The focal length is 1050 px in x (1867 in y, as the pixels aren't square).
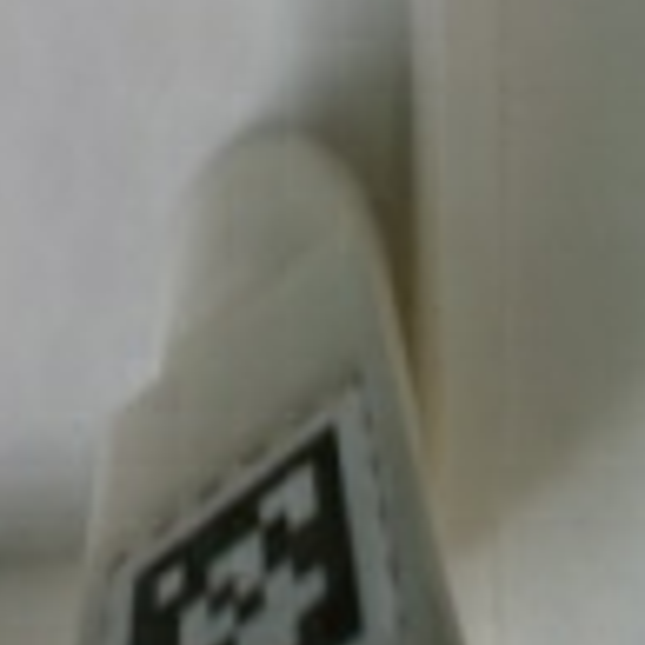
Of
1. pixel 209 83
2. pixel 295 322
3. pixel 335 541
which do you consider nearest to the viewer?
pixel 335 541

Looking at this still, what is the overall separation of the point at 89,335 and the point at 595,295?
66mm

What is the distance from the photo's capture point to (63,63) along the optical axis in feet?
0.439

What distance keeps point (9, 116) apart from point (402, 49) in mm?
51

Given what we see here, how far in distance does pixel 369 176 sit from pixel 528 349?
0.029m

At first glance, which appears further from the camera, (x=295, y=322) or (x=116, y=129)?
(x=116, y=129)

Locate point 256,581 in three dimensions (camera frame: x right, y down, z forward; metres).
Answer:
(-0.005, 0.012, 0.087)

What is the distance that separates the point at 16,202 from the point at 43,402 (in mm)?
17

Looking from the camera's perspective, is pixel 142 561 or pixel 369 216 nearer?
pixel 142 561

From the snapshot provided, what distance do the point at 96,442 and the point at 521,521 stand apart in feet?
0.192

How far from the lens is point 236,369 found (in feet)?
0.355

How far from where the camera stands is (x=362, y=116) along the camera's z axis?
13.9 cm

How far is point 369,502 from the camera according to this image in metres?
0.087

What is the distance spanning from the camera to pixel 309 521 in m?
0.088

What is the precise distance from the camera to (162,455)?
105 mm

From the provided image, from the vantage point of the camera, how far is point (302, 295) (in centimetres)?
11.1

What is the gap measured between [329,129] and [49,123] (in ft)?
0.121

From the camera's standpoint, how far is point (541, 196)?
117mm

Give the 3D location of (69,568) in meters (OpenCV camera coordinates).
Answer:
(-0.036, 0.020, 0.148)

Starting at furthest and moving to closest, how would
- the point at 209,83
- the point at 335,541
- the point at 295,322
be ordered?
the point at 209,83 → the point at 295,322 → the point at 335,541

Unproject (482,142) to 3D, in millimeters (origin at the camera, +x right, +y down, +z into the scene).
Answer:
(17, -11, 115)

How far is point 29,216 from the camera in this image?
13.8 cm
